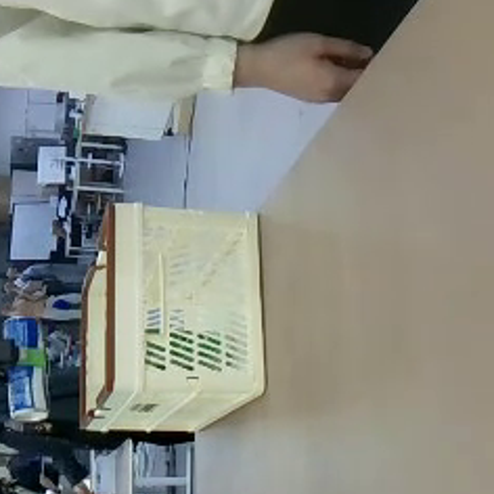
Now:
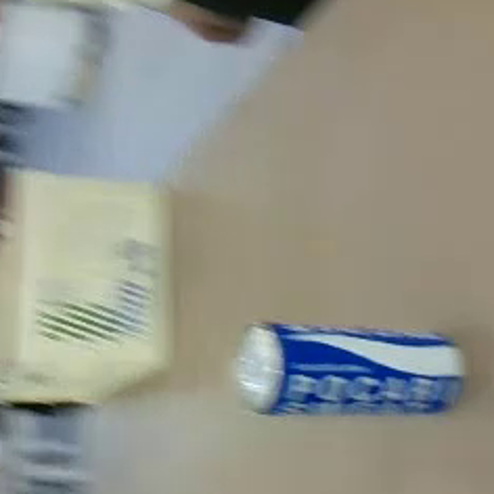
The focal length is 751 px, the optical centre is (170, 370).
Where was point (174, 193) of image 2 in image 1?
[262, 221]
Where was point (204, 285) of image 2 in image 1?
[294, 311]
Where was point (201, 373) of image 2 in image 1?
[294, 398]
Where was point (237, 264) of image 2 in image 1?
[324, 290]
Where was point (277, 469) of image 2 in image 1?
[362, 490]
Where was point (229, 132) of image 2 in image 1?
[313, 160]
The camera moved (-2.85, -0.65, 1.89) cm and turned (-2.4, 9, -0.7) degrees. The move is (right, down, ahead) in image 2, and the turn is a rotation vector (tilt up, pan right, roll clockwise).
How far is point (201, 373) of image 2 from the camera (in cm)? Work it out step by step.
Match in image 1: (294, 398)
Lens distortion: small
With the camera's turn undone = (294, 398) rotated by (2.4, -9, 0.7) degrees = (175, 367)
Shift in x = 175 − 201 = -26 px
Pixels from centre = 175 − 170 = 5 px
Depth = (focal length × move right − pixels from centre × move ahead) ÷ shift = (751 × (-2.85) − 5 × 1.89) ÷ (-26) = (-2140.35 − 9.45) ÷ (-26) = -2149.8 ÷ (-26) = 82.7 cm
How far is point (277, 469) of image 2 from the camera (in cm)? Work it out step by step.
Match in image 1: (362, 490)
Lens distortion: too large to triangulate
Estimated depth ≈ 67.0 cm
